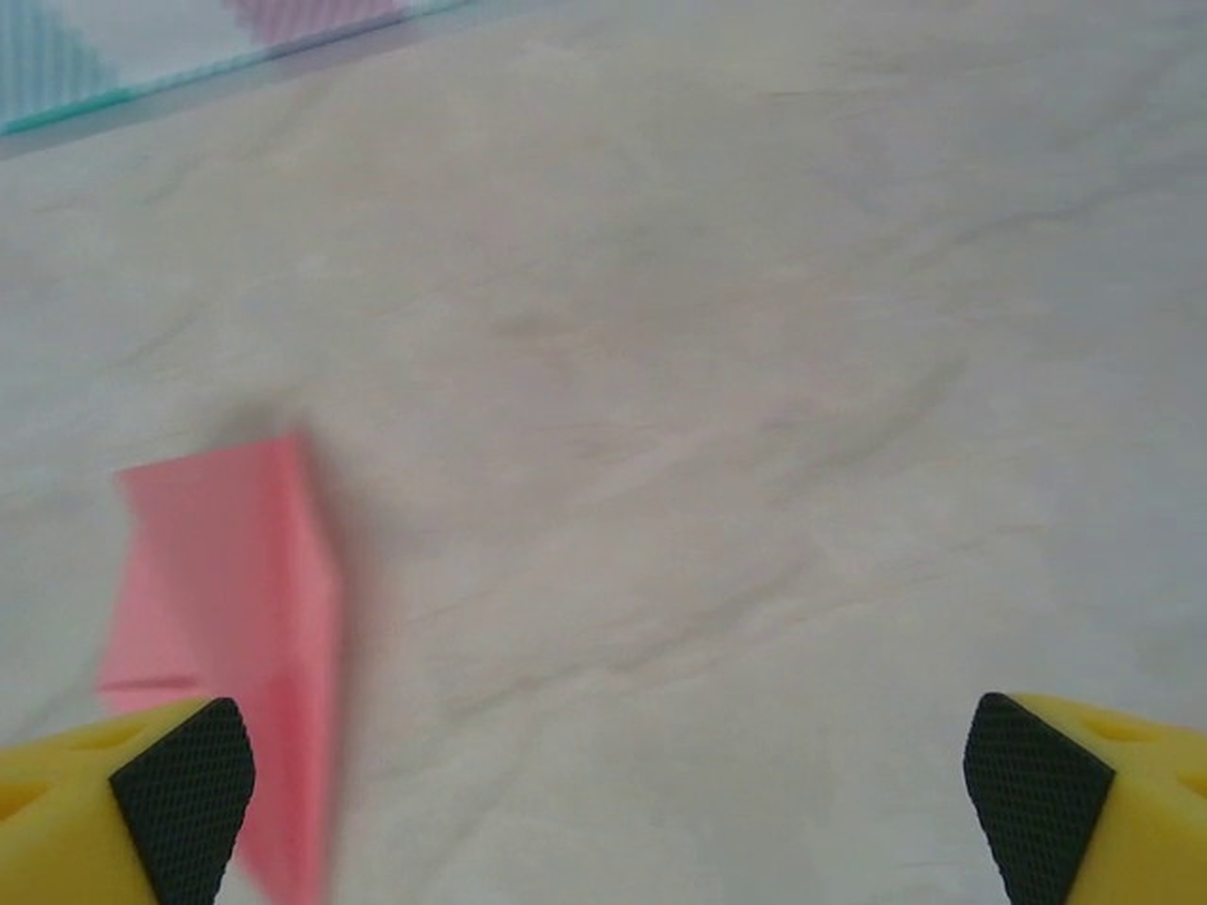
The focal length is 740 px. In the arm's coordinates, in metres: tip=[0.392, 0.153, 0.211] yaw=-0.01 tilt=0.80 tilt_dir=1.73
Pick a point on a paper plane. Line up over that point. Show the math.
Paper plane: pixel (236, 604)
Spot straight below the gripper: (695, 713)
Offset right in the image ≈ -0.185 m
Offset up in the image ≈ 0.044 m
Image right, in the arm's axes = (cos(yaw), sin(yaw)) = (cos(-0.01), sin(-0.01)) = (1.000, -0.010)
Image up, in the arm's axes = (-sin(yaw), cos(yaw)) = (0.010, 1.000)
Move = offset right × image right + offset up × image up = -0.185 × (1.000, -0.010) + 0.044 × (0.010, 1.000) = (-0.185, 0.046) m
New position = tip + move = (0.392, 0.153) + (-0.185, 0.046) = (0.207, 0.199) m
Length of the move = √((-0.185)² + 0.046²) = 0.191 m
Lined up to begin with (within 0.02 m)? 0.191 ≥ 0.02, so no
